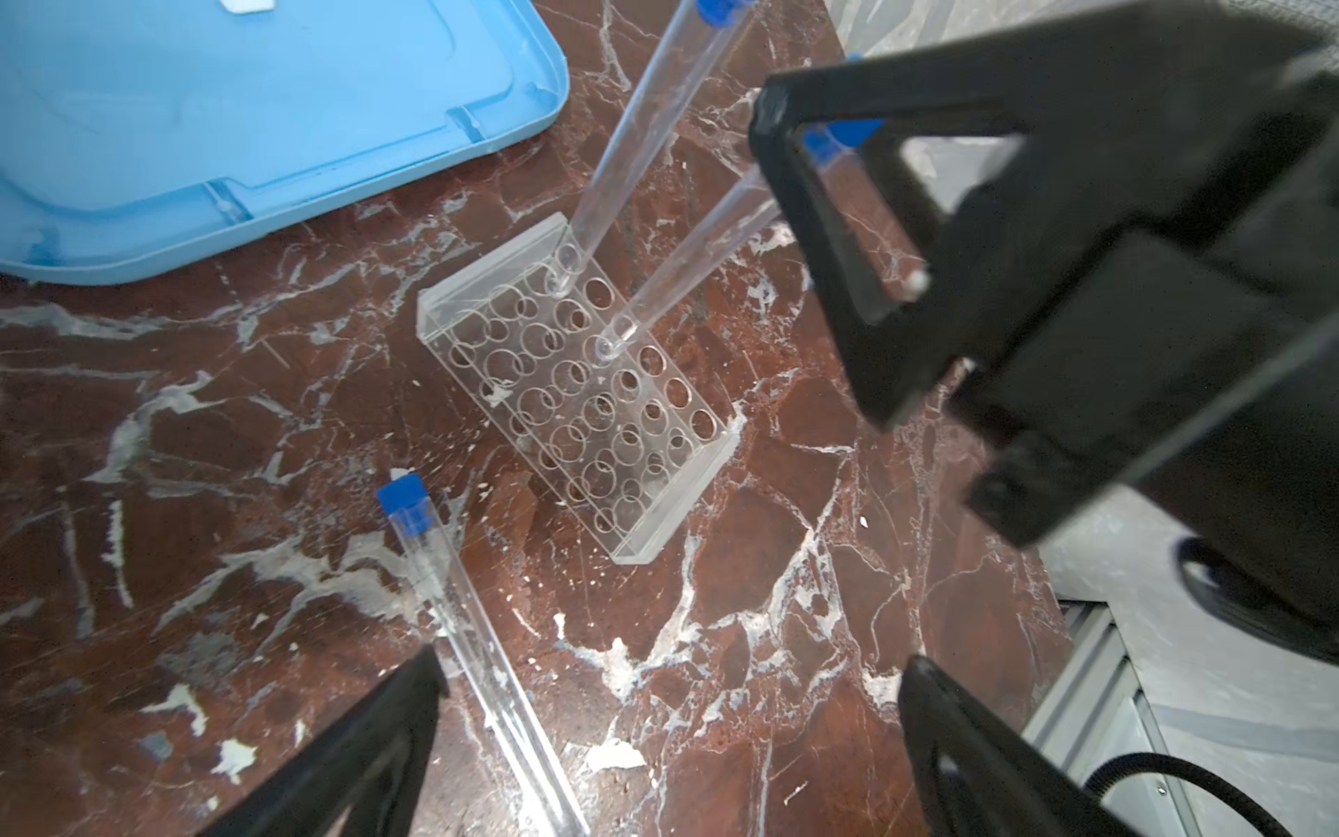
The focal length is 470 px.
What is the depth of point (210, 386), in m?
0.168
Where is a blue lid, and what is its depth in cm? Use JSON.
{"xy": [402, 495], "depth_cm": 17.7}
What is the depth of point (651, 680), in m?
0.220
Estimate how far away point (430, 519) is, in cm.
18.3
